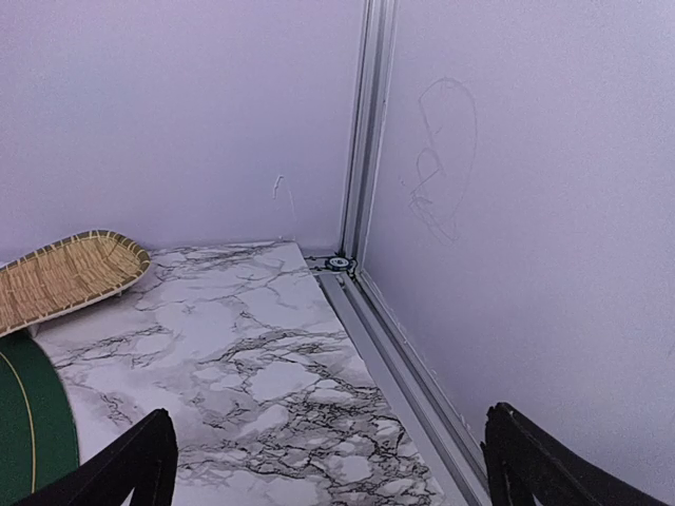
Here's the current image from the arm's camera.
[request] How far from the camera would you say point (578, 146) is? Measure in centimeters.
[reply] 18.0 centimeters
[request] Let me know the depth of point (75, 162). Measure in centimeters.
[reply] 37.7 centimeters
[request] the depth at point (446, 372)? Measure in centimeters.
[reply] 32.8 centimeters
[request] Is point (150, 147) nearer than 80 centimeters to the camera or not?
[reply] yes
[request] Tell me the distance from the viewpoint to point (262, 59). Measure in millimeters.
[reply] 393 millimeters
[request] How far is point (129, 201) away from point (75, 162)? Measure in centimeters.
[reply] 9.1 centimeters
